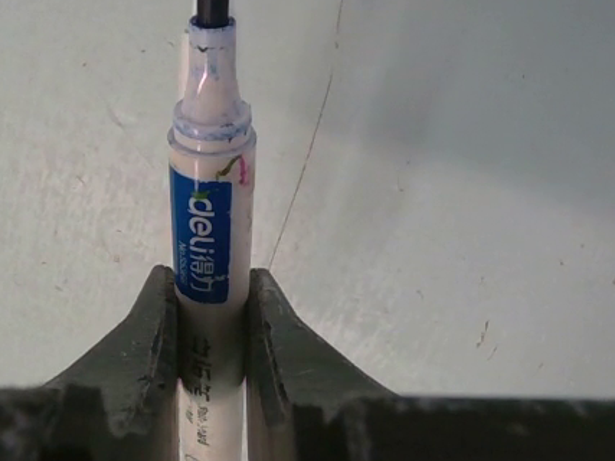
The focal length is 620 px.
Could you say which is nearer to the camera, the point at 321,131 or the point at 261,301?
the point at 261,301

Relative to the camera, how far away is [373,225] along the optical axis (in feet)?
0.62

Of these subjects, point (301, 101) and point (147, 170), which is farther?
point (147, 170)

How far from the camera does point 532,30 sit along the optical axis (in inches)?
6.34

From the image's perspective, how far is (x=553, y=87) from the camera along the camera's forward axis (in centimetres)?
16.5

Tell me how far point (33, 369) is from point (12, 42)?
136mm

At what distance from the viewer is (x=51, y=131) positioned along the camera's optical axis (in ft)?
0.68

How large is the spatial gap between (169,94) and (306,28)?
0.05m

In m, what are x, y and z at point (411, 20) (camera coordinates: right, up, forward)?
(0.027, 0.055, 0.167)

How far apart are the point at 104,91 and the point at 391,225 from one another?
0.10 meters

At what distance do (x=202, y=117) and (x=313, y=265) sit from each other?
0.11 metres

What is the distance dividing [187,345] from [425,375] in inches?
4.08

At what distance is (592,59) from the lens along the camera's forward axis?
16.0 centimetres

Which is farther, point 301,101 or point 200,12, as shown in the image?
point 301,101

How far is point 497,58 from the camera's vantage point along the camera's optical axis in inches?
6.50

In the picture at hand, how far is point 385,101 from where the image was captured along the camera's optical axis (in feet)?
0.58

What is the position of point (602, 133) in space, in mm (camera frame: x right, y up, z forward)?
(73, 25, 166)

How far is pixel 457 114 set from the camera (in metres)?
0.17

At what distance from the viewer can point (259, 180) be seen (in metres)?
0.19

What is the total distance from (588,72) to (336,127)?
64 mm

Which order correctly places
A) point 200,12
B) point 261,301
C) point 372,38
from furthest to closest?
point 372,38, point 261,301, point 200,12

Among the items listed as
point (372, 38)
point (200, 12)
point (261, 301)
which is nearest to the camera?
point (200, 12)

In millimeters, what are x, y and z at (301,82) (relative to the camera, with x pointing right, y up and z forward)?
(-2, 43, 180)
